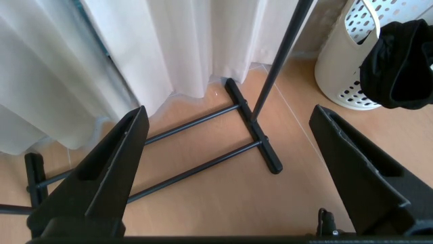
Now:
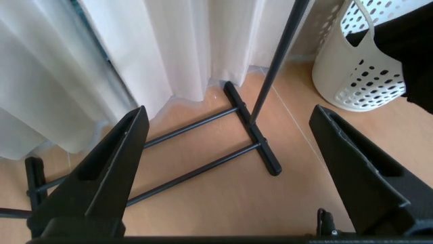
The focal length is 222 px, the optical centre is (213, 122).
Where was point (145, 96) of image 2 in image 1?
[145, 92]
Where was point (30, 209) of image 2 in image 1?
[30, 205]
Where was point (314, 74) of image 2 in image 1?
[316, 72]
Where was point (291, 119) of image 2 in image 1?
[293, 117]
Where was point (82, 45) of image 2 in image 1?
[81, 41]
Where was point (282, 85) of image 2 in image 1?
[284, 83]
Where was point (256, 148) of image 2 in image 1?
[257, 146]
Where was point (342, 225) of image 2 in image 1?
[342, 224]
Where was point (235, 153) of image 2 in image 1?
[235, 151]
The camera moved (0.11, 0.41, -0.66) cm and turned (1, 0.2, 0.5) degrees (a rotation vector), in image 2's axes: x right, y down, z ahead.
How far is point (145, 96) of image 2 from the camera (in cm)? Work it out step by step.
Same point in image 1: (145, 92)
Lens distortion: small
With the camera's turn undone = (145, 92) rotated by (-1, -0.2, -0.5) degrees = (144, 97)
Disparity in x = 144 − 145 = -1 px, too small to triangulate
Depth by eye ≈ 70.4 cm
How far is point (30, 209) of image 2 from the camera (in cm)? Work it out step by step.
Same point in image 1: (30, 205)
Lens distortion: small
With the camera's turn undone = (30, 205) rotated by (-1, -0.2, -0.5) degrees = (28, 211)
Disparity in x = 28 − 30 = -2 px, too small to triangulate
Depth by eye ≈ 71.8 cm
